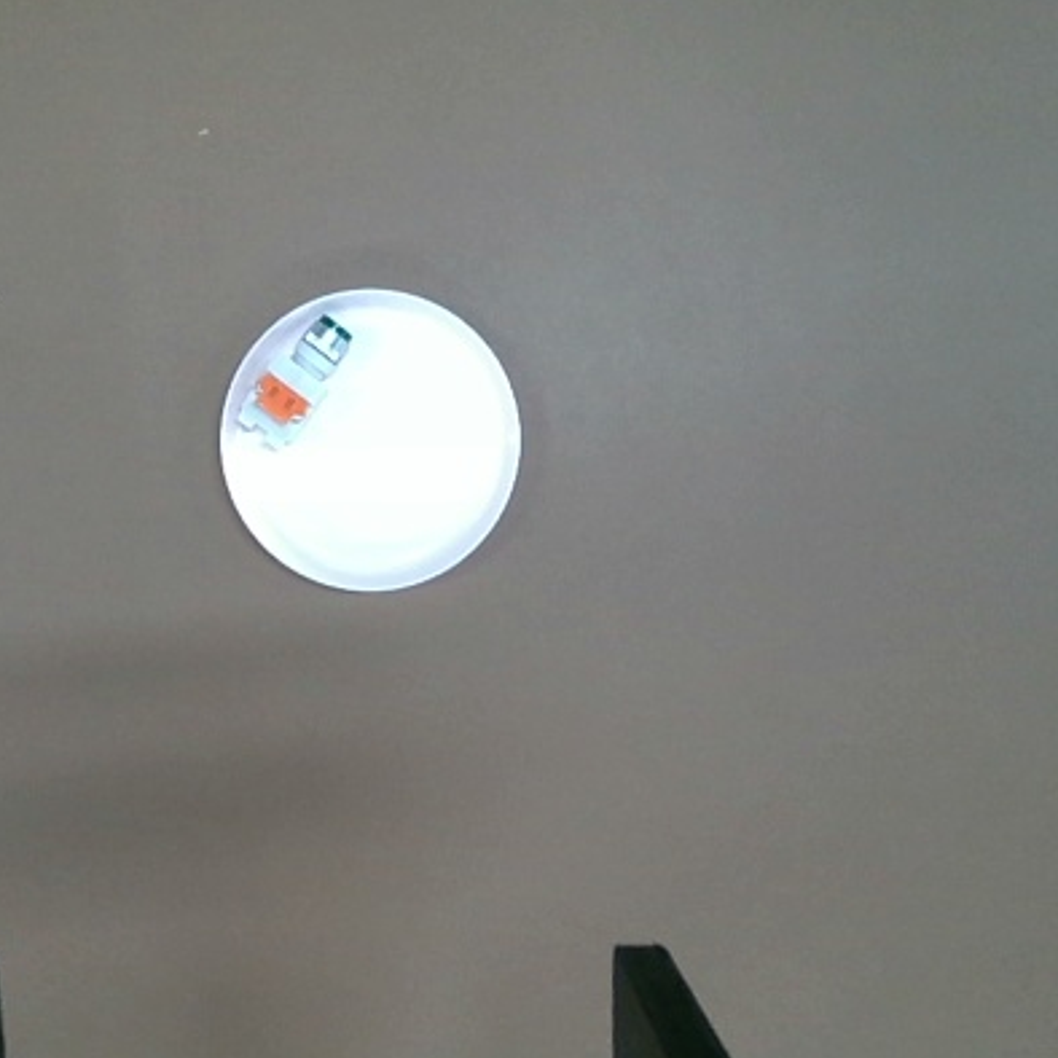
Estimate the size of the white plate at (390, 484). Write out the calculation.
Actual span ≈ 18.4 cm
Edge pixels: (370, 291), (370, 589)
Apparent span = 589 - 291 = 298 px
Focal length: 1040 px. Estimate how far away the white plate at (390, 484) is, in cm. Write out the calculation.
Distance from the camera = focal length * actual span / apparent span = 1040 * 18.4 / 298 = 64.2 cm
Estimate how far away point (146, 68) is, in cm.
63.4
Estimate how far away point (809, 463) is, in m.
0.65
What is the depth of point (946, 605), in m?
0.66
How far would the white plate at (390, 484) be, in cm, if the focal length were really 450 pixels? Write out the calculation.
Distance from the camera = focal length * actual span / apparent span = 450 * 18.4 / 298 = 27.8 cm
